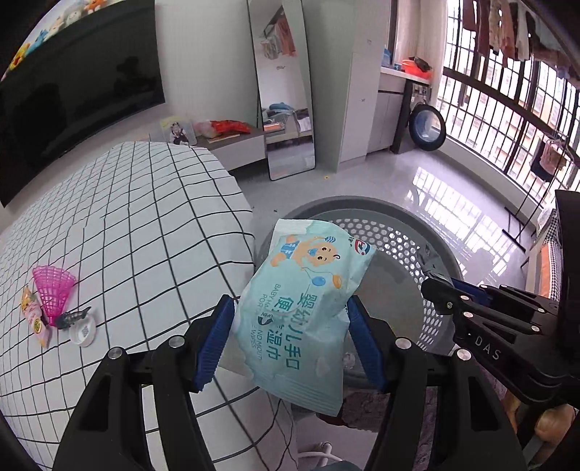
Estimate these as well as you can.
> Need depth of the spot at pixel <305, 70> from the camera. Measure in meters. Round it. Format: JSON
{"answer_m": 1.25}
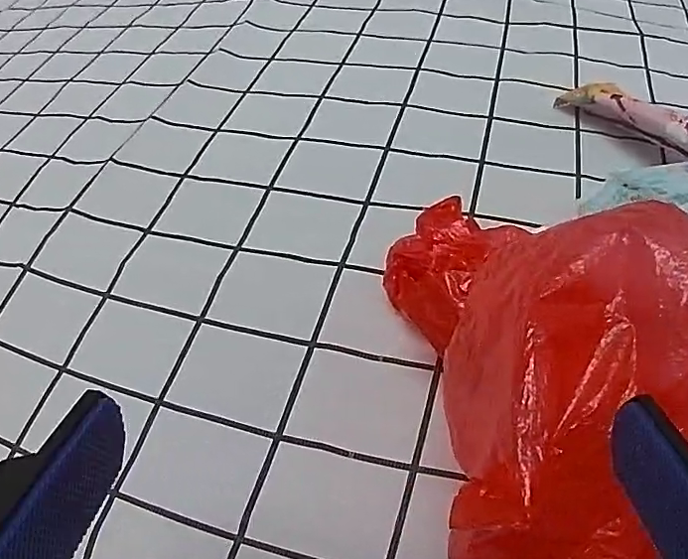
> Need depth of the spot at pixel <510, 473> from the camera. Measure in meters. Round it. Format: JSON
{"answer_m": 0.11}
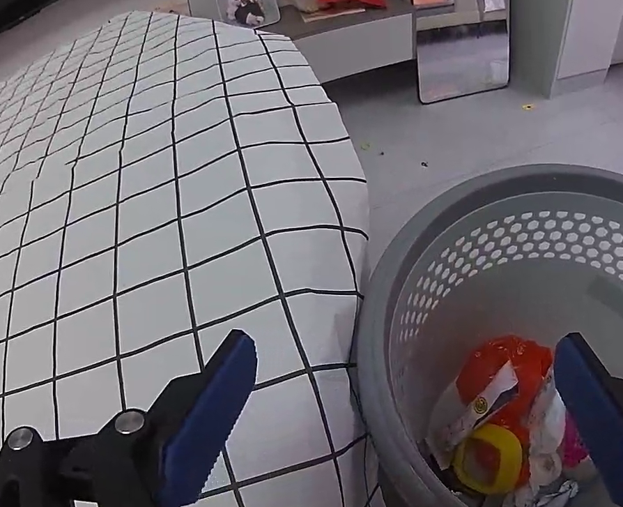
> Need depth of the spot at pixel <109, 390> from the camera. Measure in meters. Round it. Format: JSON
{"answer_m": 0.19}
